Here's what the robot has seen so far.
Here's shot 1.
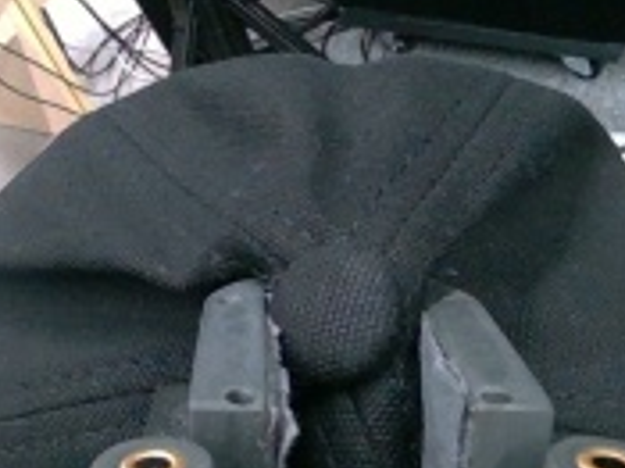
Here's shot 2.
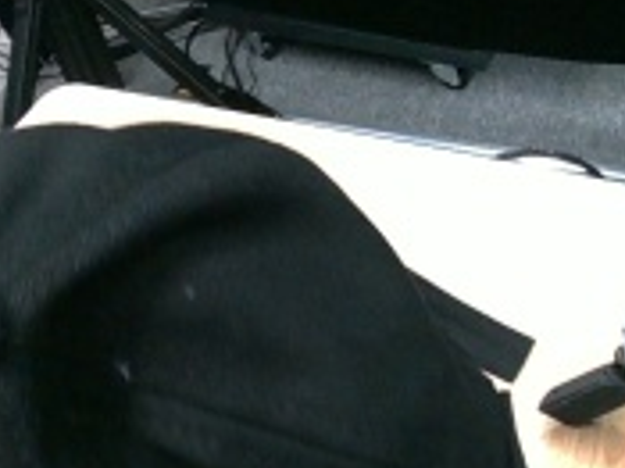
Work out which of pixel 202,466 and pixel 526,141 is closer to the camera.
pixel 202,466
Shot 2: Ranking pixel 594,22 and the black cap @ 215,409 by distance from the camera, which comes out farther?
pixel 594,22
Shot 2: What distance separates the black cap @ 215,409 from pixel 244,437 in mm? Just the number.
7
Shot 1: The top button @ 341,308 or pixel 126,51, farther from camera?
pixel 126,51
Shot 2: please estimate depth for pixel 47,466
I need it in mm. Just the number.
112
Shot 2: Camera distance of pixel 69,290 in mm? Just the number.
126
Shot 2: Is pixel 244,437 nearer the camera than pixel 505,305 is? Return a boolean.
True
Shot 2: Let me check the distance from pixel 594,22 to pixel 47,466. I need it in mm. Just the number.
1315
